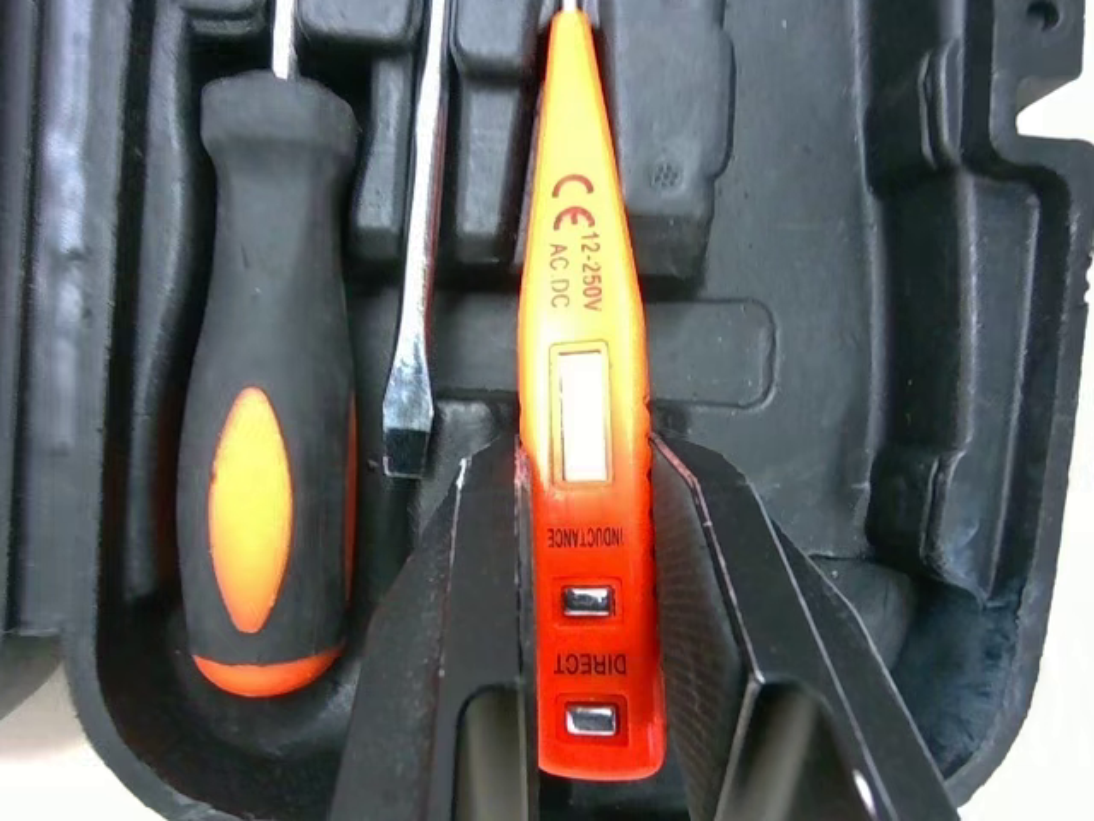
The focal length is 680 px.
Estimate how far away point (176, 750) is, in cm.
9.6
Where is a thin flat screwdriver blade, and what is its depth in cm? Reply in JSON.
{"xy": [411, 342], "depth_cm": 10.0}
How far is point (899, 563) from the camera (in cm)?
11.7
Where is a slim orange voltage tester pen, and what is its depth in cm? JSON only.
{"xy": [578, 257], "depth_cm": 9.5}
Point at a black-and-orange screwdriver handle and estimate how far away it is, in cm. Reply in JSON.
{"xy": [265, 445], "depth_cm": 9.5}
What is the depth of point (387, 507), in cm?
11.0
